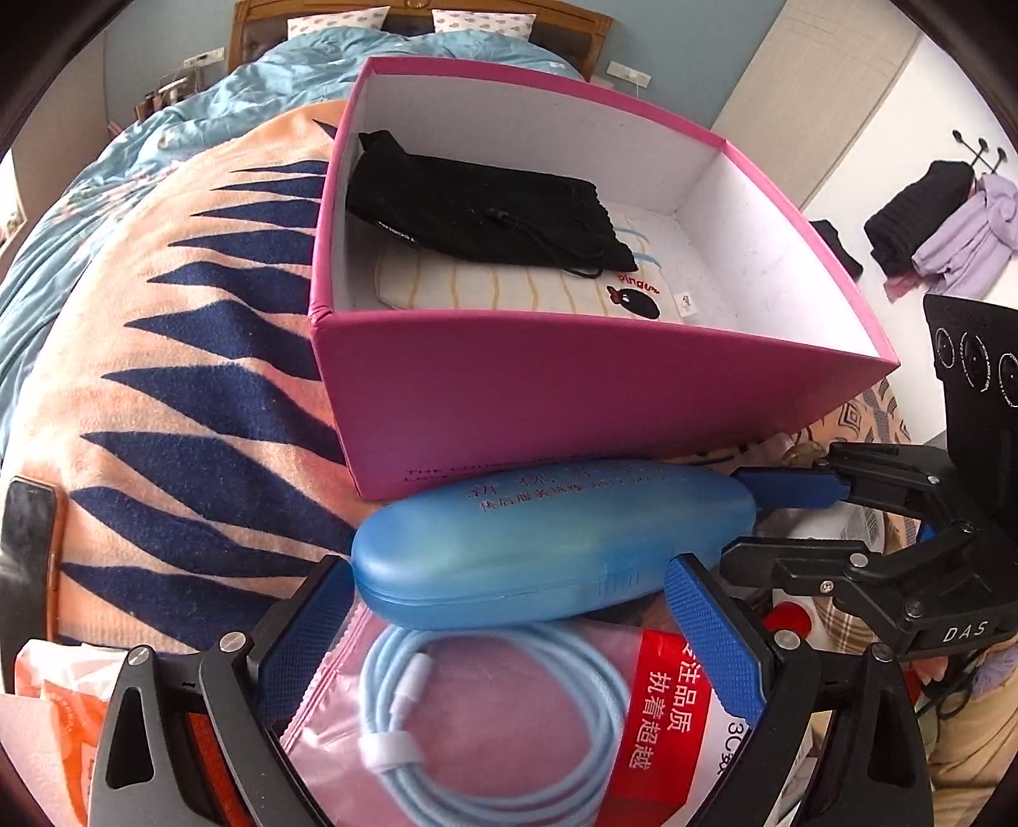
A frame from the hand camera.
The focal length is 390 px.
**Question:** the blue case, width
Round it.
**Answer:** ~5 centimetres

**Question:** Say the depth of the blue case. Round it.
**Answer:** ~11 centimetres

